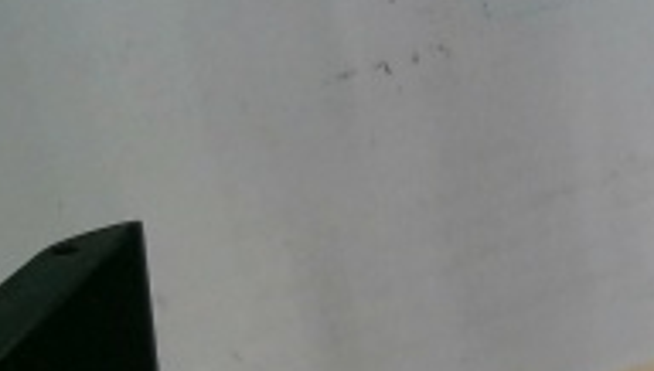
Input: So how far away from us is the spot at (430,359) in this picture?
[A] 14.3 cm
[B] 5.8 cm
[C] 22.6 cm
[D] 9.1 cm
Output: C
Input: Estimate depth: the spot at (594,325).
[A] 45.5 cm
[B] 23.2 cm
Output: B
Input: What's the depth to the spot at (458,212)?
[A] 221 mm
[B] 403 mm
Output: A
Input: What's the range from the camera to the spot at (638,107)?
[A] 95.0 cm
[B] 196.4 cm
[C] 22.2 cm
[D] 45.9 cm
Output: C
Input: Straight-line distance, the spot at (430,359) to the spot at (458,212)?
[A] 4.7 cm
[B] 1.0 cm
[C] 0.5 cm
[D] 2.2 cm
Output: A
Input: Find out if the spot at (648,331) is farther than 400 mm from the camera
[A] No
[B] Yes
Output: A
